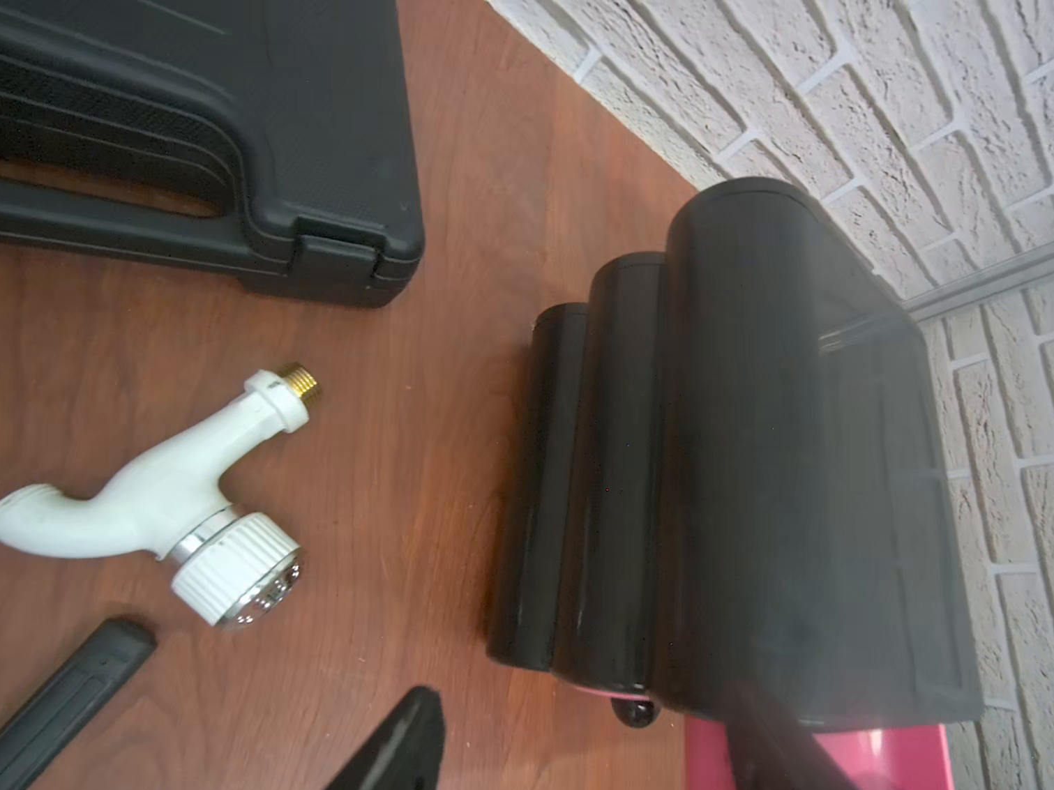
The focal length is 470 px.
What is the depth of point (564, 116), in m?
0.402
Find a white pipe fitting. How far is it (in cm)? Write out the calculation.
Position in the image: (161, 510)
Endpoints: (145, 453), (229, 623)
Apparent size = sqrt((229 - 145)^2 + (623 - 453)^2) = 190 px
Actual size ≈ 6.8 cm
Distance = focal length * actual size / apparent size = 470 * 6.8 / 190 = 16.8 cm
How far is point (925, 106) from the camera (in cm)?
46.1
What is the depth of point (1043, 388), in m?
0.593
